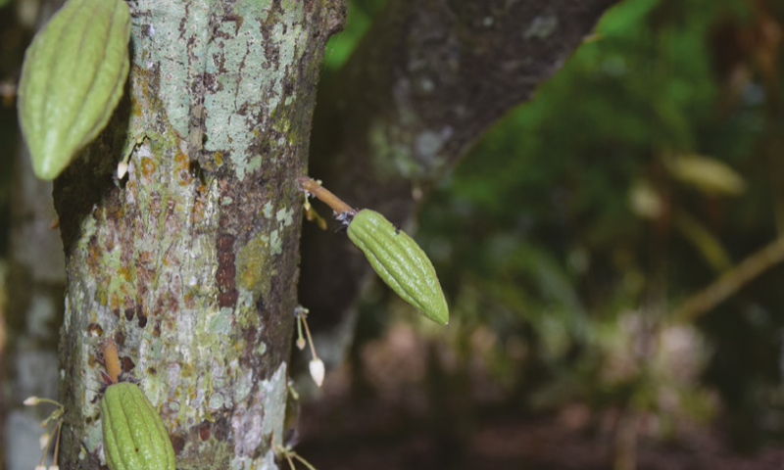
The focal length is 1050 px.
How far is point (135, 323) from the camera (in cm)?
37.4
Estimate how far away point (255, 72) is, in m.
0.369
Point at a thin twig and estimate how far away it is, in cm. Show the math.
Location: (325, 196)
Edges: (300, 178), (354, 213)
Span in pixels = √((354 - 300)² + (213 - 178)²) = 64 px
True span ≈ 2.4 cm
Distance from the camera = focal length × true span / span in pixels = 1050 × 2.4 / 64 = 39.4 cm
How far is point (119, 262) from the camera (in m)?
0.372
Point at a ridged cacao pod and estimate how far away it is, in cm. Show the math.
Location: (400, 263)
Edges: (357, 213), (448, 321)
Span in pixels = √((448 - 357)² + (321 - 213)²) = 141 px
True span ≈ 5.2 cm
Distance from the camera = focal length × true span / span in pixels = 1050 × 5.2 / 141 = 38.7 cm
